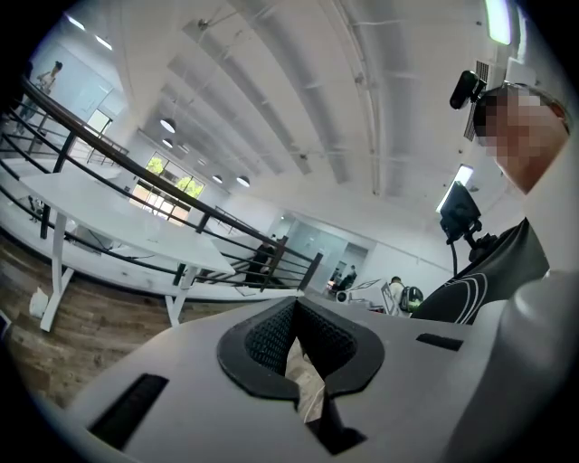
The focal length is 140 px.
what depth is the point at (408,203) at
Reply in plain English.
Its depth is about 10.7ft.
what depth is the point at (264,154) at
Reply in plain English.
Its depth is about 17.1ft.
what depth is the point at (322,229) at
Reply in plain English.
Its depth is about 20.2ft.
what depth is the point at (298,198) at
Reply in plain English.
Its depth is about 17.2ft.
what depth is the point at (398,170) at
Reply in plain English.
Its depth is about 8.8ft.
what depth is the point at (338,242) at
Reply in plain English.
Its depth is about 19.4ft.
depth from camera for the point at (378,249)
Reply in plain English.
Close to 10.9ft.
